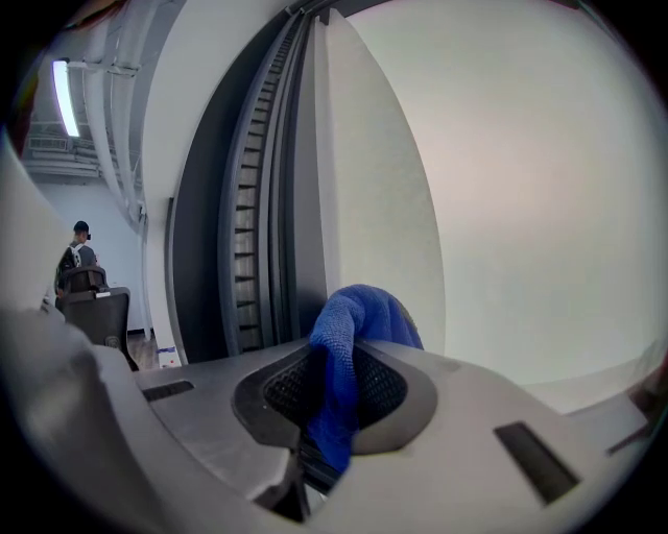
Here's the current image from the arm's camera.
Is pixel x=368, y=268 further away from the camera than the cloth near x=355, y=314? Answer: Yes.
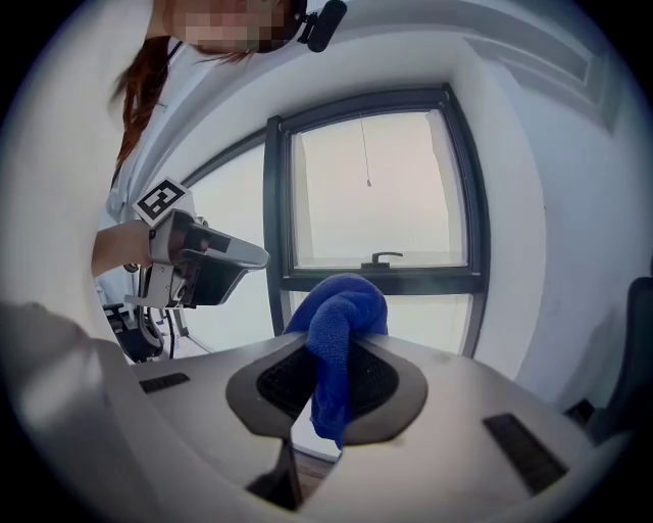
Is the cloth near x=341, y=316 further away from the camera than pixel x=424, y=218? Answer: No.
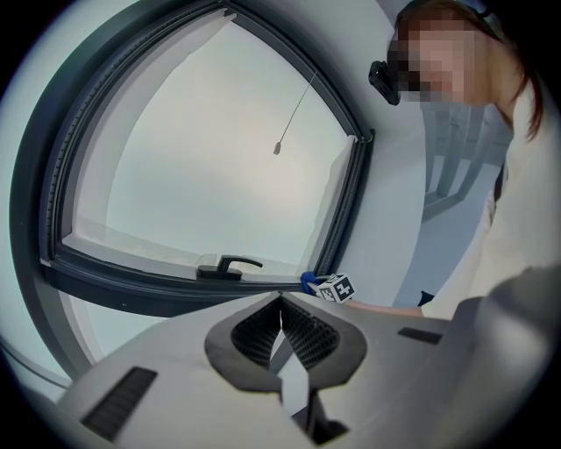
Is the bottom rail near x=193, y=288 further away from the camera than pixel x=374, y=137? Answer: No.
